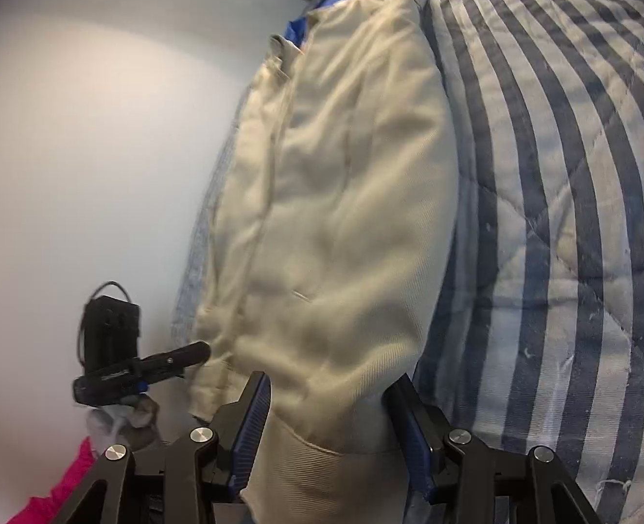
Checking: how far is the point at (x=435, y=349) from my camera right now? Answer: About 4.3 inches.
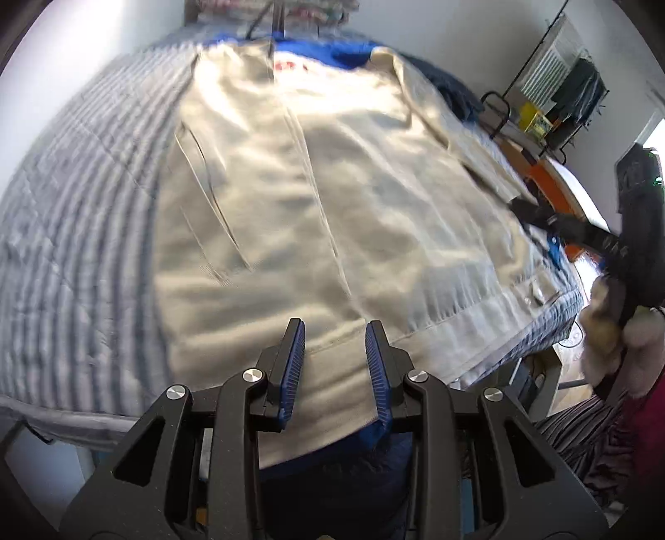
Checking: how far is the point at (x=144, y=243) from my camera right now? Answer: About 6.4 inches.
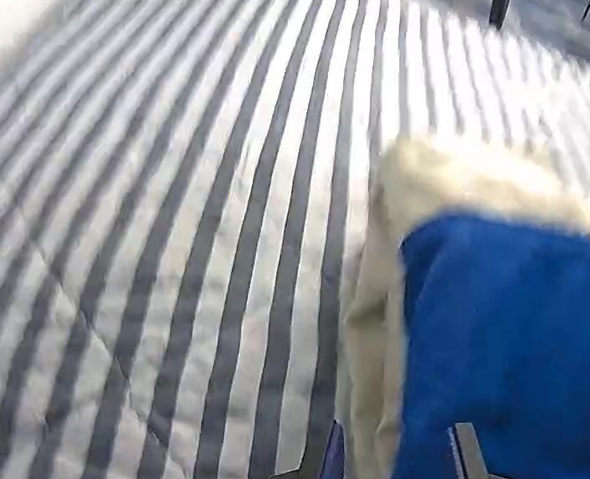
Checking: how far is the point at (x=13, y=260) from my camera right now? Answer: About 9.0 inches.
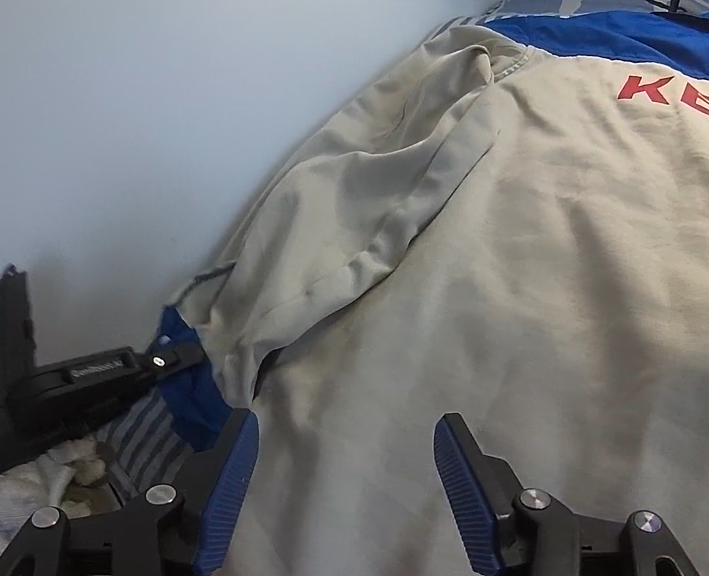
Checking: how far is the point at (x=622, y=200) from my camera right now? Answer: About 7.6 inches.
